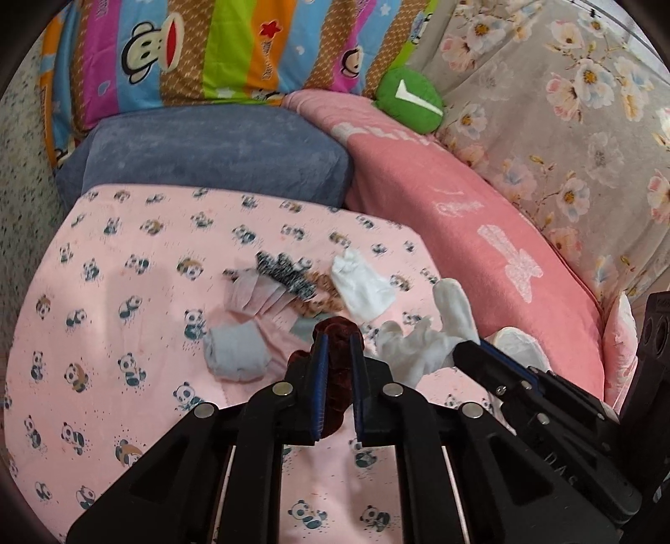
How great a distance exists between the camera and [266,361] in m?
0.214

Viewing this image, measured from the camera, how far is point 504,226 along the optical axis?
26.87 inches

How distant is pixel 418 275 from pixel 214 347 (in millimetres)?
339

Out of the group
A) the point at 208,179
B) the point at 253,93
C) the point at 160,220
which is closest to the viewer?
the point at 160,220

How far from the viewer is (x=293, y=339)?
0.260 metres

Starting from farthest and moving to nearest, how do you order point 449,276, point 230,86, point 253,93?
point 253,93
point 230,86
point 449,276

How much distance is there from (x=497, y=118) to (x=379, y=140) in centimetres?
62.8

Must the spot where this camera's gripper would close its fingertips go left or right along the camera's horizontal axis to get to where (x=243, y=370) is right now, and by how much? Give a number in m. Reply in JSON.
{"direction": "left", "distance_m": 0.081}

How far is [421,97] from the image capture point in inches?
37.34

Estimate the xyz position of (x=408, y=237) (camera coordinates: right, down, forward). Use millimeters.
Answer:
(133, -74, 495)

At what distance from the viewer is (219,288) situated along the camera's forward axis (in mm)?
273

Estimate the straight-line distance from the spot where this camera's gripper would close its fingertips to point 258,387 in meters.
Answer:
0.144

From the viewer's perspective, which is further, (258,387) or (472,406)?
(258,387)

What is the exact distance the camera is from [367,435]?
0.064 m

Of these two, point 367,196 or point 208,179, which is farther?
point 367,196

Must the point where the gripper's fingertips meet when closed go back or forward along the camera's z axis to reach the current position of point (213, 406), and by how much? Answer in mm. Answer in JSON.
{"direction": "back", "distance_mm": 64}

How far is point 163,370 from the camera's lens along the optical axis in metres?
0.192

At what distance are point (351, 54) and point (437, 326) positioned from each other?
98.3cm

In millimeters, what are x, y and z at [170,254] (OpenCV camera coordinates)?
(-215, -25, 274)

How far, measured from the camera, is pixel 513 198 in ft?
3.003

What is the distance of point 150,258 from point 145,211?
0.101 meters

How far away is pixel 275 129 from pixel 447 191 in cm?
51.4

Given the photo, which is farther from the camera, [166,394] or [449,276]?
[449,276]

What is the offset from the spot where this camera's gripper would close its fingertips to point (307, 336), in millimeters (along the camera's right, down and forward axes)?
(-36, 31, 137)

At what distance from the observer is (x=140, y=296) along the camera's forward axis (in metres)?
0.225

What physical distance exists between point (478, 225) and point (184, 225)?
0.627 metres

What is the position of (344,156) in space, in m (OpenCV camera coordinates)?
(0.011, -0.339, 0.686)
